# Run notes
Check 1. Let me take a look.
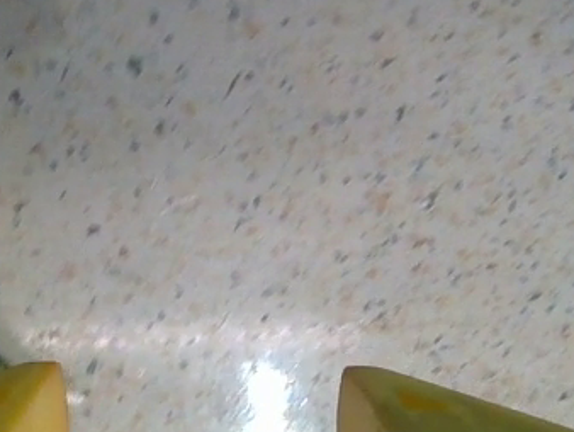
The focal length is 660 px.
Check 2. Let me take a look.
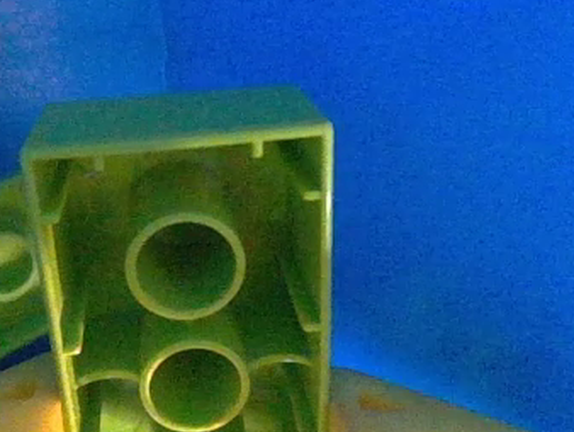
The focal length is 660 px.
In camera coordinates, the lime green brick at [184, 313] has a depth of 7.7 centimetres.
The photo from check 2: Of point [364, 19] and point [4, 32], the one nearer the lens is point [364, 19].
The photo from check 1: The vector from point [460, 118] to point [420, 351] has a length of 6.8 centimetres.
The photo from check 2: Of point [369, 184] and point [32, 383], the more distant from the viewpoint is point [369, 184].
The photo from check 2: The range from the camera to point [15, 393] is 7.7 centimetres.
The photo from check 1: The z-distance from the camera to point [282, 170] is 17.1 centimetres.
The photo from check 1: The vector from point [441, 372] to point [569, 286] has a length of 5.0 centimetres.
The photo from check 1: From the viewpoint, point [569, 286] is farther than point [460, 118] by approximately 3.3 centimetres.
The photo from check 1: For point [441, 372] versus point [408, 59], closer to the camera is point [408, 59].
